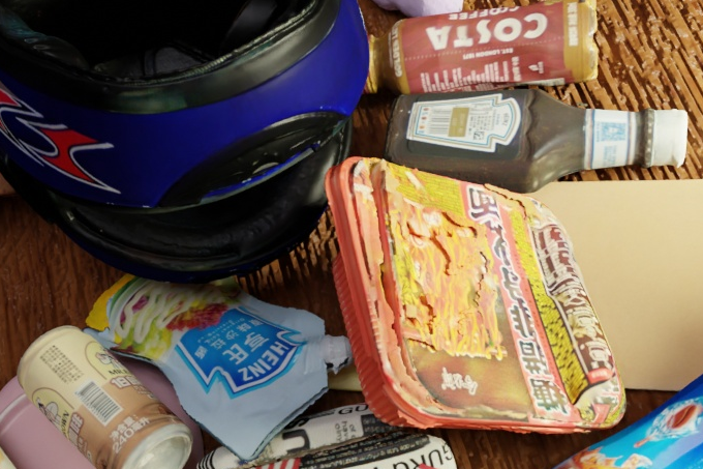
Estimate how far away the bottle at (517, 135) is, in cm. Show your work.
Opposite edges: (385, 141), (686, 141)
True size ≈ 20.3 cm
Size in the image = 686 - 385 = 301 px
Focal length ≈ 950 px
Depth = focal length · true size / size in the image = 950 · 20.3 / 301 = 64.1 cm
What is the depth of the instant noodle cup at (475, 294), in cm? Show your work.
Opposite edges: (329, 171), (620, 419)
True size ≈ 22.4 cm
Size in the image = √((620 - 329)² + (419 - 171)²) = 382 px
Depth = focal length · true size / size in the image = 950 · 22.4 / 382 = 55.7 cm
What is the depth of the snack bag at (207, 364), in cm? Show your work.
Opposite edges: (127, 275), (296, 417)
True size ≈ 14.8 cm
Size in the image = √((296 - 127)² + (417 - 275)²) = 221 px
Depth = focal length · true size / size in the image = 950 · 14.8 / 221 = 63.6 cm
